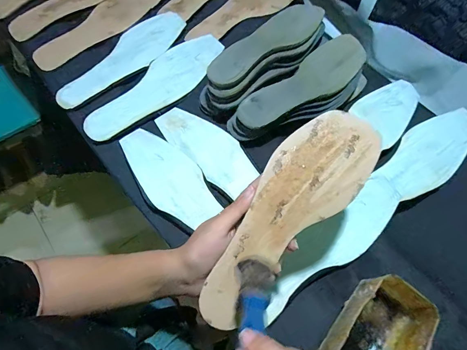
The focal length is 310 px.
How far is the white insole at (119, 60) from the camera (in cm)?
54.4
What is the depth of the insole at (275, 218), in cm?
29.6
